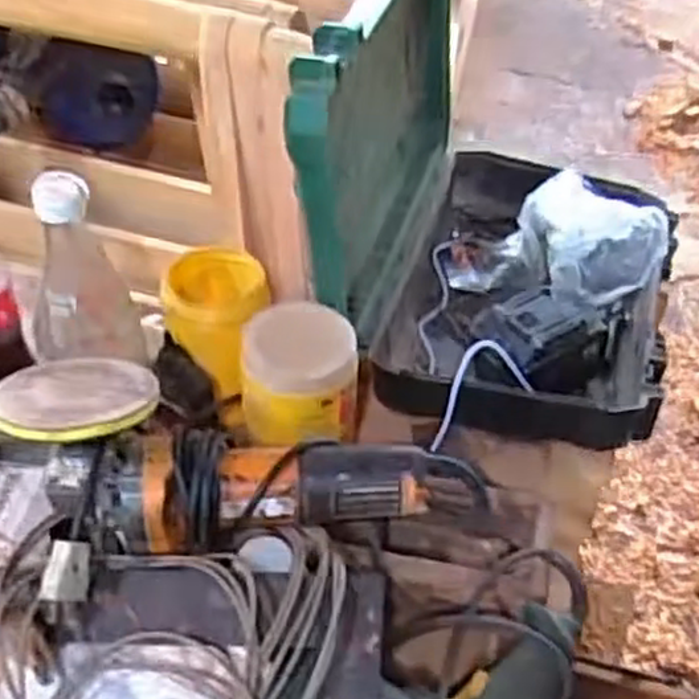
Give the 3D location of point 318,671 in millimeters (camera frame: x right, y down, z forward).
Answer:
(-20, 206, 573)

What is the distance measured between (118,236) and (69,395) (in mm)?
467

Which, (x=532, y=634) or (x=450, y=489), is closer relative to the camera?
(x=532, y=634)

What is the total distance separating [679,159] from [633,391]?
6.165ft

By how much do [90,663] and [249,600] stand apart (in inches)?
4.37

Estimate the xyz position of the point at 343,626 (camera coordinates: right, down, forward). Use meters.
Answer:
(-0.004, 0.183, 0.591)

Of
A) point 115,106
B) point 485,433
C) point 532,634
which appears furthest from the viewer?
point 115,106

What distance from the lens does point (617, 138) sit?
2603mm

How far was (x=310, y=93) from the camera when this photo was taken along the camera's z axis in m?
0.655

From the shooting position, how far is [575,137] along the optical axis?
8.454ft

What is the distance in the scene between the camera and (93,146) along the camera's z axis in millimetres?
1139

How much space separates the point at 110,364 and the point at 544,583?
0.352m

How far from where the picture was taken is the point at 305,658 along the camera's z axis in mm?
571

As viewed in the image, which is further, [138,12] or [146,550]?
[138,12]

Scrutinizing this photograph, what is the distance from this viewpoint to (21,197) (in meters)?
1.193

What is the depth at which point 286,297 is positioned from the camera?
893 millimetres

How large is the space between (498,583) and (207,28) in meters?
0.488

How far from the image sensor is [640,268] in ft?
3.073

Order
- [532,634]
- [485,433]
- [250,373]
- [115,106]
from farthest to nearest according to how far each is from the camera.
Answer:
[115,106], [485,433], [250,373], [532,634]

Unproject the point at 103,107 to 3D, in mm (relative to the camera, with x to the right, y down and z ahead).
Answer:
(-285, -281, 1113)

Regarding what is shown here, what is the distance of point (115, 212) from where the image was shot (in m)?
1.136

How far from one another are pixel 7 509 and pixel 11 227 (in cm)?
54.2

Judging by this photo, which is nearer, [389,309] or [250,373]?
[250,373]
